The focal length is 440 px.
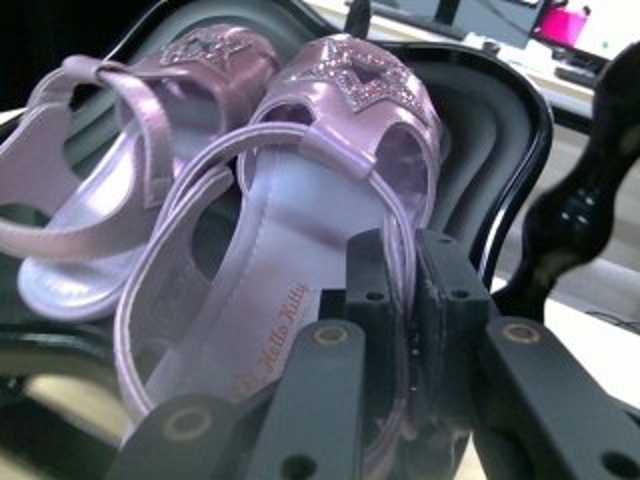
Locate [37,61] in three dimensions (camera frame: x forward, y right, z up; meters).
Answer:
(1.378, -0.844, 0.538)

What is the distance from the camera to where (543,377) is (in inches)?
2.29

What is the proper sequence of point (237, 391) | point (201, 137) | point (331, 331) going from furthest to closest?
point (201, 137), point (237, 391), point (331, 331)

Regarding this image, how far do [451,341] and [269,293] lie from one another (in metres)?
0.068

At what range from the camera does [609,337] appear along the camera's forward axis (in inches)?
16.45

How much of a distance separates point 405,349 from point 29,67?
1.645 m

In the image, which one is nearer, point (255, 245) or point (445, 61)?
point (255, 245)

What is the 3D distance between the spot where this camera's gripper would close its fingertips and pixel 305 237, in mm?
43

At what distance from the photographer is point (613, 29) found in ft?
4.212

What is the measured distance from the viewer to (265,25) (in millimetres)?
305

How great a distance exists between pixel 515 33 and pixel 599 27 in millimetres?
259

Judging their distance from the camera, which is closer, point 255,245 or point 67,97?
point 255,245

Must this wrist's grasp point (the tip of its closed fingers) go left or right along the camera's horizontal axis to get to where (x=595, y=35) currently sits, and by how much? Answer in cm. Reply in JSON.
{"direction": "right", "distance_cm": 86.6}

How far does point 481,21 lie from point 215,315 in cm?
170.1

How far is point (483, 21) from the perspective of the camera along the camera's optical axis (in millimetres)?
1495

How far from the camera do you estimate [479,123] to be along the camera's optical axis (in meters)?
0.259

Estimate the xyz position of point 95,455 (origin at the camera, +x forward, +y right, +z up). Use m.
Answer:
(0.243, -0.119, -0.115)

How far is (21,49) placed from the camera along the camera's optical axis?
132.7cm

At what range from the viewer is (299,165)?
0.479ft

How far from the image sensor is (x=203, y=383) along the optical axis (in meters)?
0.111

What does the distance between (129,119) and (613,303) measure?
5.585 feet

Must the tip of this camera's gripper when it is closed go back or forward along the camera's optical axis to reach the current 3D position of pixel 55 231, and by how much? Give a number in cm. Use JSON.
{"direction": "forward", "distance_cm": 4.5}

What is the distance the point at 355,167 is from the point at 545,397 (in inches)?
2.42

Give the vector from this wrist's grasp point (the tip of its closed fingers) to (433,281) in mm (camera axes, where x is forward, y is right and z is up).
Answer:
(-27, 3, -2)

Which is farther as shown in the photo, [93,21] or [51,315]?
[93,21]

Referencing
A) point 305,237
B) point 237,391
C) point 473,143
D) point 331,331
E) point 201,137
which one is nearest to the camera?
point 331,331

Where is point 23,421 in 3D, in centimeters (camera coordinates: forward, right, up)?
(25.1, -16.1, -9.9)
